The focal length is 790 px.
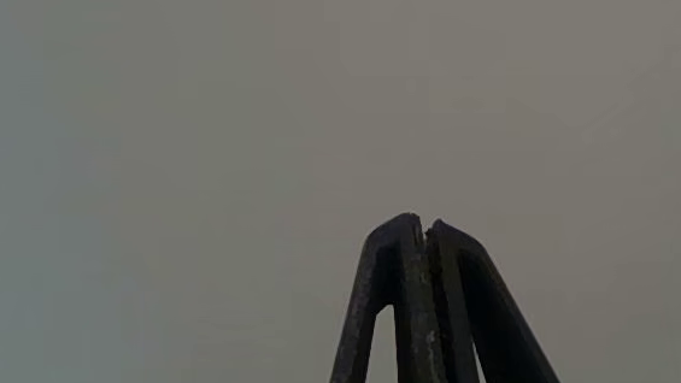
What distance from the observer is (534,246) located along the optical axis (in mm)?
564

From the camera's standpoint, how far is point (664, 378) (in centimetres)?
64.5

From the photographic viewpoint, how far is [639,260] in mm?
576

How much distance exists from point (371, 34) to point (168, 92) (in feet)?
0.415

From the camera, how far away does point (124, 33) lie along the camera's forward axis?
1.521 feet

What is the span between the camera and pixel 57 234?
21.12 inches

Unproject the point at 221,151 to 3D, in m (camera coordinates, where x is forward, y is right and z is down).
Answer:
(0.509, -0.075, -0.024)

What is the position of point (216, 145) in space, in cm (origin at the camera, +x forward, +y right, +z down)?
(50.7, -7.8, -2.8)

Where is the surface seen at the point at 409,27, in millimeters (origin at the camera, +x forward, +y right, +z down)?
(471, 40, -94)

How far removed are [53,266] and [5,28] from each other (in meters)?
0.172

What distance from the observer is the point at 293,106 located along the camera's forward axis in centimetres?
49.5

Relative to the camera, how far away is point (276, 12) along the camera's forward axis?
1.516 ft

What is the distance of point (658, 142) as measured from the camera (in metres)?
0.521

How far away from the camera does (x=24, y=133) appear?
495 mm

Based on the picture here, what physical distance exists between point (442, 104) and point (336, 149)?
7.3 cm

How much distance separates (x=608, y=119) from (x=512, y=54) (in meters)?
0.081

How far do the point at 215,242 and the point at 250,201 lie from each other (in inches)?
1.65

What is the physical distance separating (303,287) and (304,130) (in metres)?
0.128
